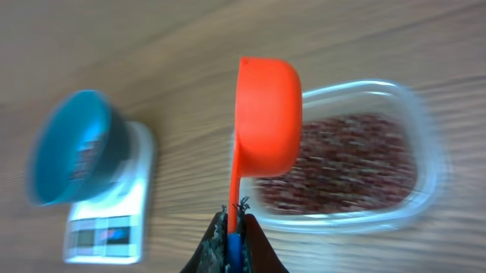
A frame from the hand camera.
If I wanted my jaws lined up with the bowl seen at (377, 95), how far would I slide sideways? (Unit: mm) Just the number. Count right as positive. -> 114
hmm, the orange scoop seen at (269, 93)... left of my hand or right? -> right
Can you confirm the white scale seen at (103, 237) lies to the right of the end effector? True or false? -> False
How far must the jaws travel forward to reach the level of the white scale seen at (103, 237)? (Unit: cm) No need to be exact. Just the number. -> 19
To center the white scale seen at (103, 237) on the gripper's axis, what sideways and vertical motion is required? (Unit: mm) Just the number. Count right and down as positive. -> [-203, 215]
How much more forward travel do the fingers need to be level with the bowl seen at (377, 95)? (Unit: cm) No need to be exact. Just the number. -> 13
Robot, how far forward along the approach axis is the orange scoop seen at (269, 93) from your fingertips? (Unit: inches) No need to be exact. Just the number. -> 1
